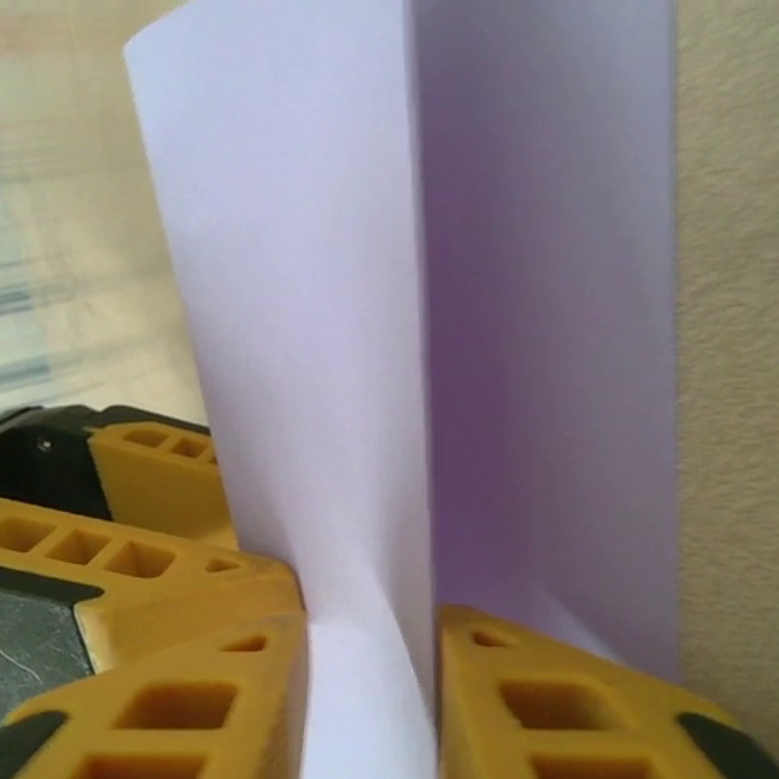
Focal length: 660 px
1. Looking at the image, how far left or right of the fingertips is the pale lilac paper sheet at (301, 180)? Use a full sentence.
To line the gripper up with the pale lilac paper sheet at (301, 180), it needs to move 0.9 cm to the left.
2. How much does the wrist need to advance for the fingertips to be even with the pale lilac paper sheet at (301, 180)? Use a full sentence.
The approach-axis offset between the TCP and the pale lilac paper sheet at (301, 180) is 1.3 cm.
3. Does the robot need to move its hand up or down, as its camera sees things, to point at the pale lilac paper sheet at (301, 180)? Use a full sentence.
In this camera frame, the fingers aim at the pale lilac paper sheet at (301, 180) once they move up.
